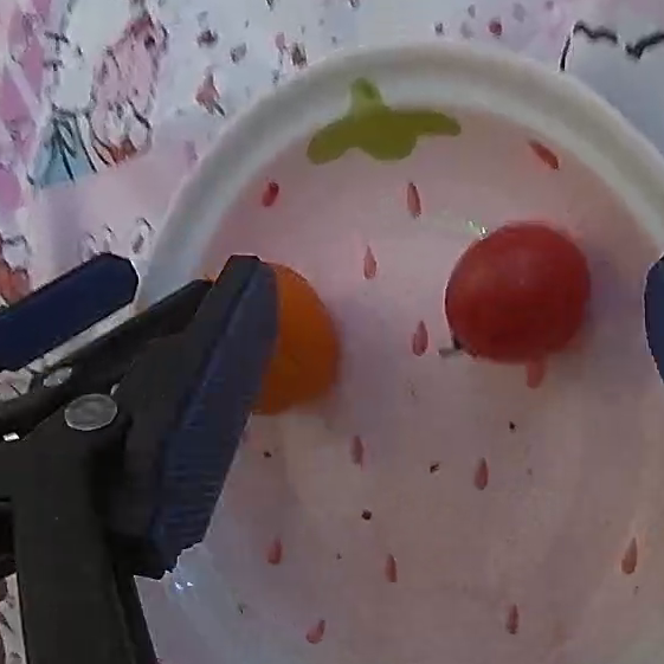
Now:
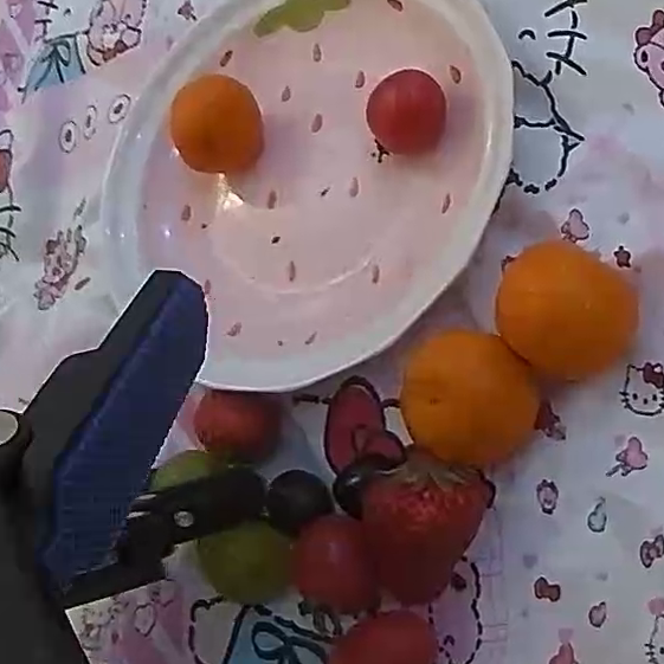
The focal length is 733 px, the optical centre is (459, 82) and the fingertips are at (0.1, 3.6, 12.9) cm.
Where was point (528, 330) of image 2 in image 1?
out of view
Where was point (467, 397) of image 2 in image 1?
out of view
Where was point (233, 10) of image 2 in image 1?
[273, 120]
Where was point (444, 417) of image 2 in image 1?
out of view
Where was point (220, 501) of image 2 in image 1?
out of view
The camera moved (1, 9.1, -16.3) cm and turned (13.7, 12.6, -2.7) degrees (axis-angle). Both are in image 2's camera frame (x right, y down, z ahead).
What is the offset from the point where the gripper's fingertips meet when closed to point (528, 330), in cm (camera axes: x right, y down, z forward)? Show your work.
In image 1: out of view, so can't triangulate
Depth by eye: about 20.3 cm
Right of the camera: about 2.0 cm
Down from the camera: about 7.2 cm
Offset = (right, down, depth) - fingertips = (2.0, 7.2, 20.3) - (0.1, 3.6, 12.9) = (1.9, 3.6, 7.4) cm
Would closing now pinch that exact spot? no
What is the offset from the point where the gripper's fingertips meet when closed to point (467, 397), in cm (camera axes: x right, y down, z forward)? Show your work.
In image 1: out of view, so can't triangulate
Depth by eye: about 19.9 cm
Right of the camera: about 0.2 cm
Down from the camera: about 9.2 cm
Offset = (right, down, depth) - fingertips = (0.2, 9.2, 19.9) - (0.1, 3.6, 12.9) = (0.1, 5.6, 7.0) cm
Would closing now pinch that exact spot? no
